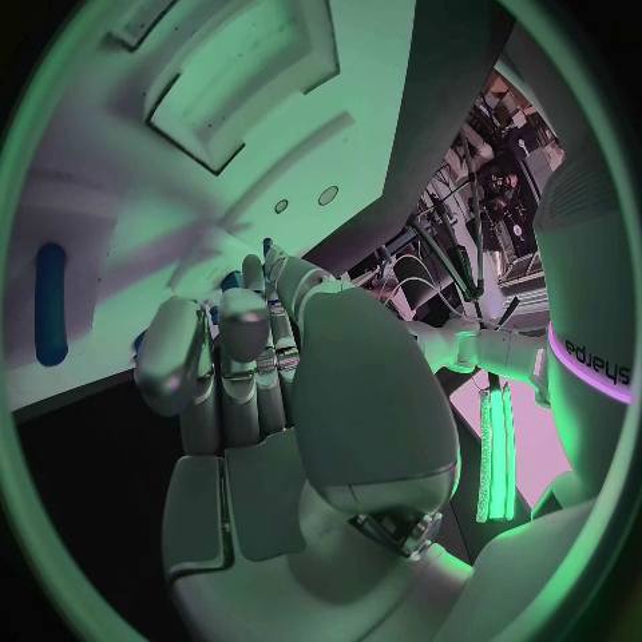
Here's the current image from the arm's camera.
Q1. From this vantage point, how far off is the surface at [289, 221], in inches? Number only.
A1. 6.1

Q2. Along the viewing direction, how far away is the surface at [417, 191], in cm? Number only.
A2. 30.3

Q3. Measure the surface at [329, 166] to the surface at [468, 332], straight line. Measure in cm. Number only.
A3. 49.4

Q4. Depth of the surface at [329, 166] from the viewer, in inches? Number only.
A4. 4.7

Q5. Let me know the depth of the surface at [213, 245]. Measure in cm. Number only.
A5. 12.2

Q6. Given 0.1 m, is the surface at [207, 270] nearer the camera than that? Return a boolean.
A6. False

